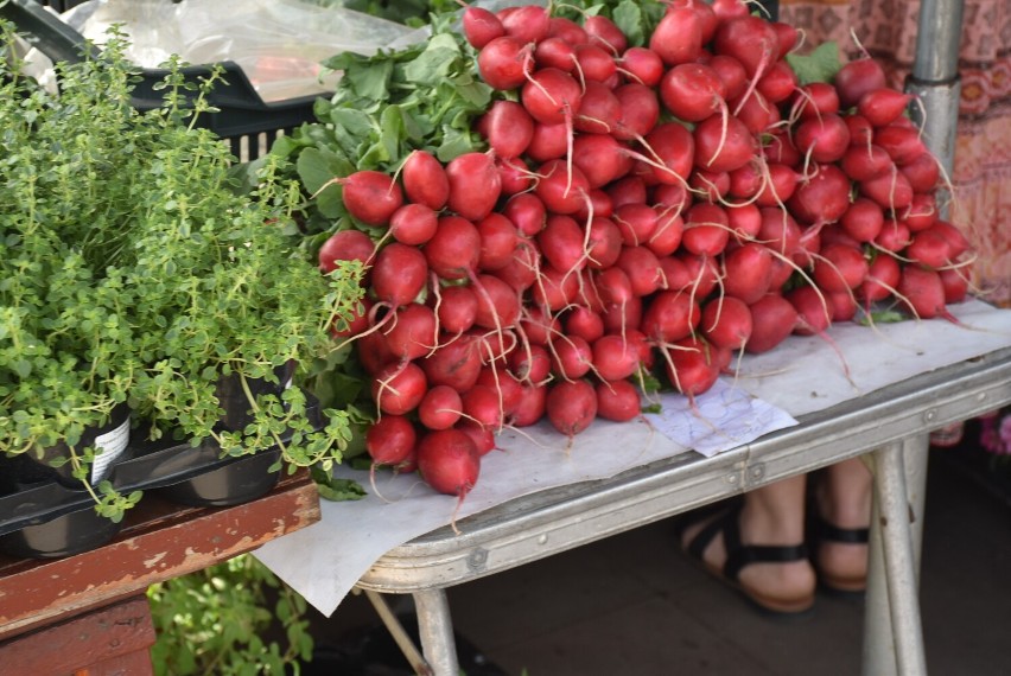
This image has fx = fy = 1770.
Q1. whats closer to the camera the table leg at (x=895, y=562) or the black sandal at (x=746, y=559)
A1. the table leg

